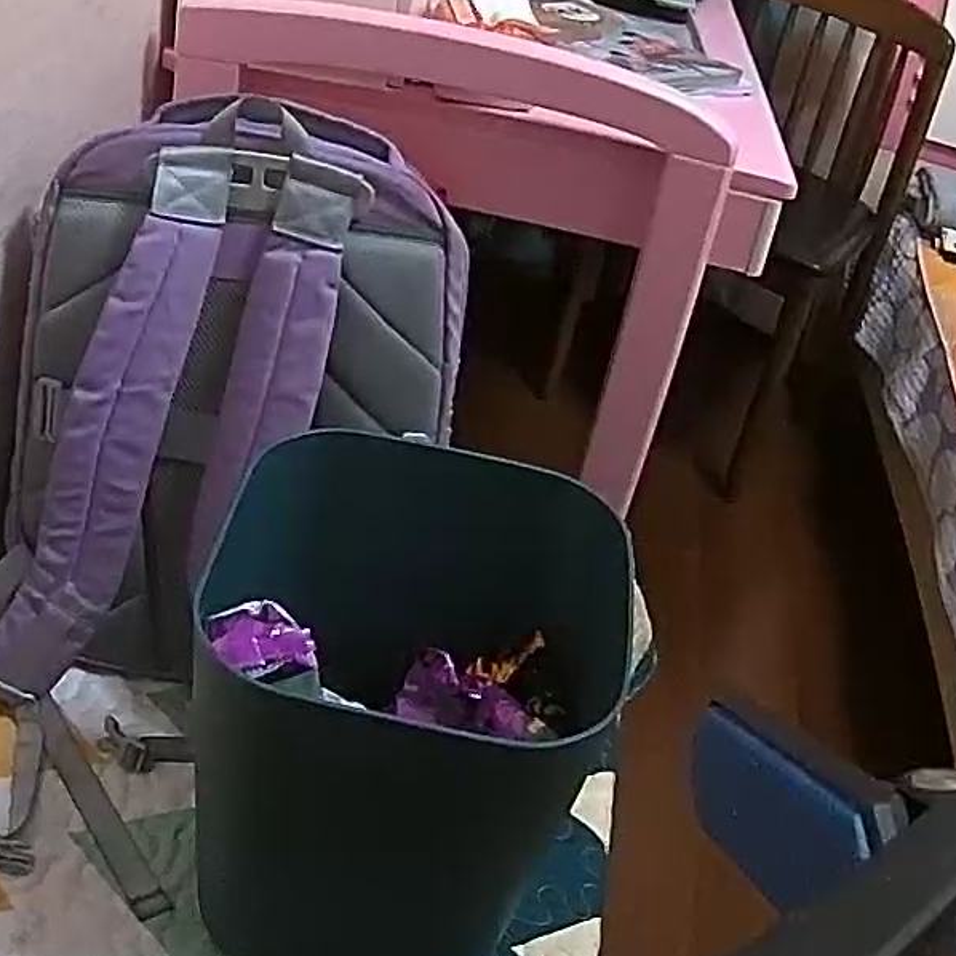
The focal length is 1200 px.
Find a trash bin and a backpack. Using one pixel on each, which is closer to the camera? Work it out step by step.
Trash bin: at (368, 852), depth ≈ 60.1 cm
Backpack: at (251, 275), depth ≈ 78.8 cm
Compare the depths: 60.1 < 78.8
Closer: trash bin
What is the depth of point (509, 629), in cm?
75.3
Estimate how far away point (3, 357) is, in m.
0.876
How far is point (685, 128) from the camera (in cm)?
93.6
